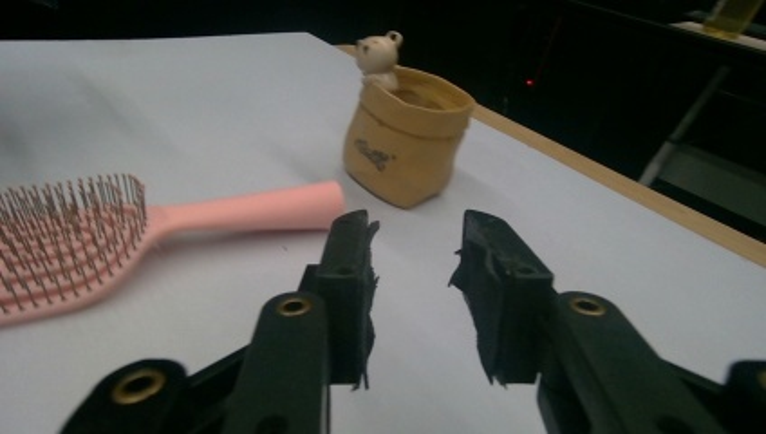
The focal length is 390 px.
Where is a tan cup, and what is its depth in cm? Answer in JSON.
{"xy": [411, 122], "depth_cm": 24.3}
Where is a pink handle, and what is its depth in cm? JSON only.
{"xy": [304, 207], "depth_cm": 22.9}
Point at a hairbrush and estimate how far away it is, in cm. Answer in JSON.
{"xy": [80, 226], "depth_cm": 20.0}
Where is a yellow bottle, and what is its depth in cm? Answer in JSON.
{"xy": [730, 18], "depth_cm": 92.8}
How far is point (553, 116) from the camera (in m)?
1.689
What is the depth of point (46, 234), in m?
0.197
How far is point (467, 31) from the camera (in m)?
1.641
